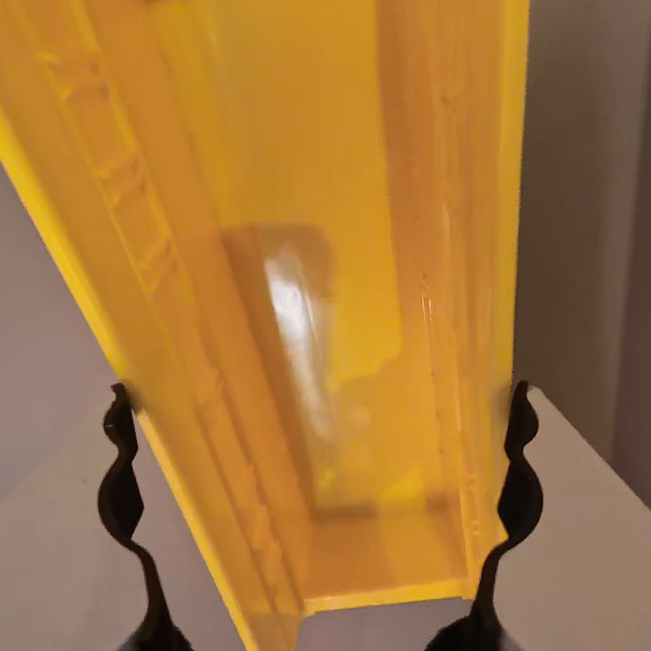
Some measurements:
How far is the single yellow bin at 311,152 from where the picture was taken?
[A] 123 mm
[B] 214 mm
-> B
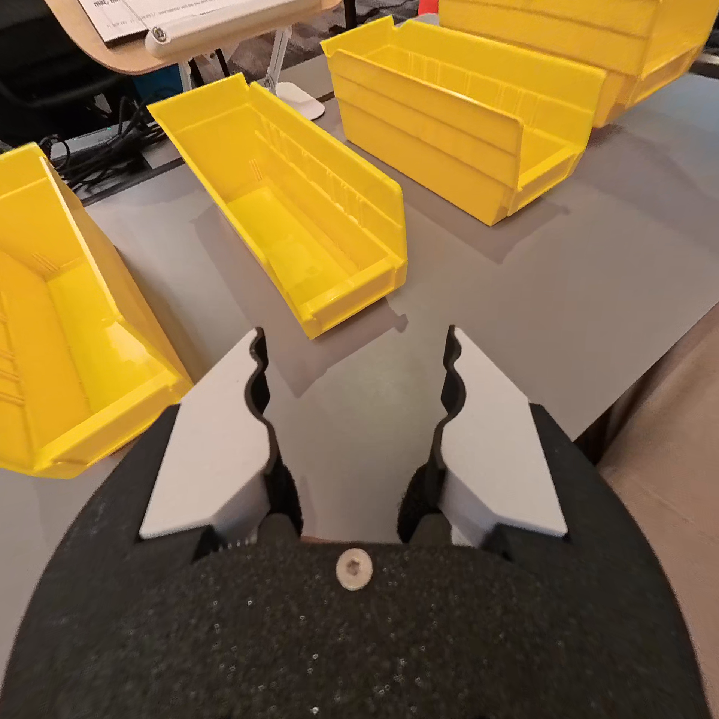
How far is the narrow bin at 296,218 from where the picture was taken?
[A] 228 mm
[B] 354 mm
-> B
